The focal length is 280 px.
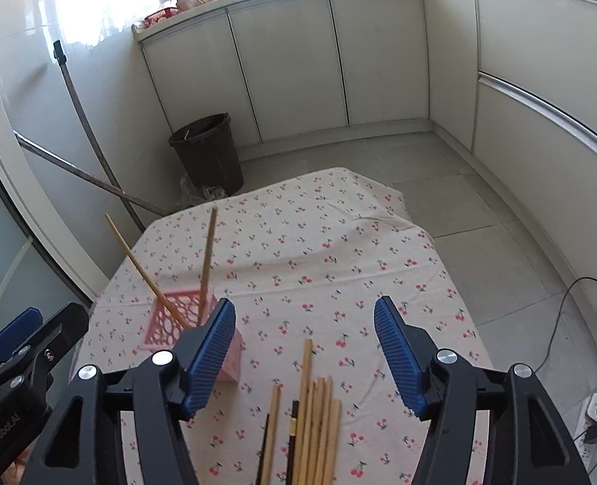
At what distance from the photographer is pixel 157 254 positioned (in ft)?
1.611

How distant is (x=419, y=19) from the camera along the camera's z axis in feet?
2.563

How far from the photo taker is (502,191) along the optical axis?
742mm

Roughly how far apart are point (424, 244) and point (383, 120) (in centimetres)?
96.2

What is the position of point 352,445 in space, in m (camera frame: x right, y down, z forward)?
(0.053, 0.205, 0.218)

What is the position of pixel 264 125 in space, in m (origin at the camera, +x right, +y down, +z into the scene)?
(-0.152, -0.515, 1.138)

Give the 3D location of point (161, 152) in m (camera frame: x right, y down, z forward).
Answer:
(-0.580, -0.377, 1.020)

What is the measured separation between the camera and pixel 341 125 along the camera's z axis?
3.797 feet

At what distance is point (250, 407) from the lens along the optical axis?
0.268 metres

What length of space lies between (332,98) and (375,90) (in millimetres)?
197

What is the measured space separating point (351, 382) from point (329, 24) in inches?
45.39

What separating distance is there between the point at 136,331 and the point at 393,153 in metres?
1.117

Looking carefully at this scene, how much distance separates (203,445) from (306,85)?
3.894 feet

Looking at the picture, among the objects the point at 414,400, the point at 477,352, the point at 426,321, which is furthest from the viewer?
the point at 426,321

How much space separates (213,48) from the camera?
2.851ft

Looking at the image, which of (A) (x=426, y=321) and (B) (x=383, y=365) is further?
(A) (x=426, y=321)

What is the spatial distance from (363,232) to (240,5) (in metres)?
1.011

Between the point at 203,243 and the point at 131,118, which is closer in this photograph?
the point at 203,243

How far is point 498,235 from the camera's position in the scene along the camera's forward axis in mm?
668

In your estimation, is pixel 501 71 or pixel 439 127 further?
pixel 439 127

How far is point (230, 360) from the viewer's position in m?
0.289

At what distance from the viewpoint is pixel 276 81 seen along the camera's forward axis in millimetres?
995

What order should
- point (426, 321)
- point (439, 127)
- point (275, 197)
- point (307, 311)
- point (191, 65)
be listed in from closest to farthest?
point (426, 321)
point (307, 311)
point (275, 197)
point (191, 65)
point (439, 127)
